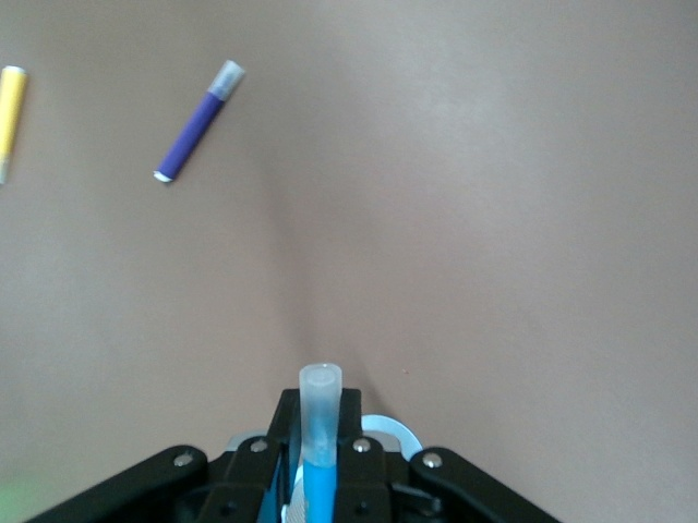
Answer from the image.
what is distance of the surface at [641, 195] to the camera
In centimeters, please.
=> approx. 30.7 cm
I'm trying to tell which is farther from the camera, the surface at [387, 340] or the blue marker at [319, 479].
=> the surface at [387, 340]
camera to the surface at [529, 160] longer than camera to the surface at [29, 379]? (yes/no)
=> no
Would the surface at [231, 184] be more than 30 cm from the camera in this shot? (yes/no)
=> yes
